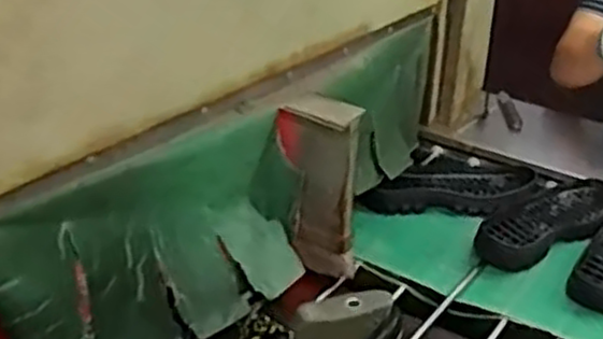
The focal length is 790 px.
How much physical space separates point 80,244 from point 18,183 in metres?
0.095

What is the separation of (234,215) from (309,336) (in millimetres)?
182

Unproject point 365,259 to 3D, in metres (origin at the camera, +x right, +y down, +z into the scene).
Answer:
(0.085, 0.118, 1.029)

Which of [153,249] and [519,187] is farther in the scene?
[519,187]

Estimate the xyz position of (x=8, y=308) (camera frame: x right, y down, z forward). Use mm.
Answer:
(-250, 119, 727)

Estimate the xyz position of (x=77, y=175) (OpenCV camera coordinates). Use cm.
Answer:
(-19.5, 0.5, 73.1)

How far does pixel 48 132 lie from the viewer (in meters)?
0.688

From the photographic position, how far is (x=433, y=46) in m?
1.263

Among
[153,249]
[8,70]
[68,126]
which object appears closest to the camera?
[8,70]

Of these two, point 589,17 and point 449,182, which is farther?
point 589,17

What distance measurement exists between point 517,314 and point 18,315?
560 mm

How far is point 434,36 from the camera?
1.257 m

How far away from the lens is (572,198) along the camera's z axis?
115.9 centimetres

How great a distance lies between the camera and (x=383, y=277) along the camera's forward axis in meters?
1.023

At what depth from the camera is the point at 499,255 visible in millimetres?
1042

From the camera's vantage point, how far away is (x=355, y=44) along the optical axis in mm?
1056

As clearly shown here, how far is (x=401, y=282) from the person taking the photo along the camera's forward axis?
1.019 m

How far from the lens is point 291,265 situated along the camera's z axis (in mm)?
899

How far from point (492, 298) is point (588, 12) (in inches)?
26.39

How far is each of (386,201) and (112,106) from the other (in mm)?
502

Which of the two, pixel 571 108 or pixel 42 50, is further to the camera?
pixel 571 108

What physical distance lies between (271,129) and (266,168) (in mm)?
50

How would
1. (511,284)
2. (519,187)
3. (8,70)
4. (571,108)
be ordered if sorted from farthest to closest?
(571,108)
(519,187)
(511,284)
(8,70)
